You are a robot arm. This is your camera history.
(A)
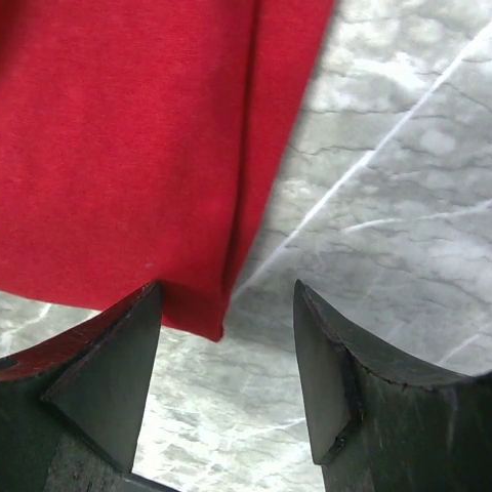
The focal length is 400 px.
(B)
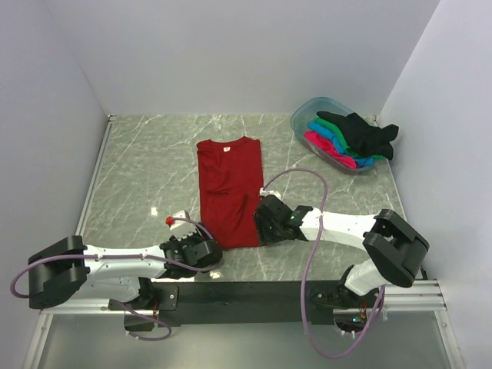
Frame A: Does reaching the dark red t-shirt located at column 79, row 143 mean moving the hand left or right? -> left
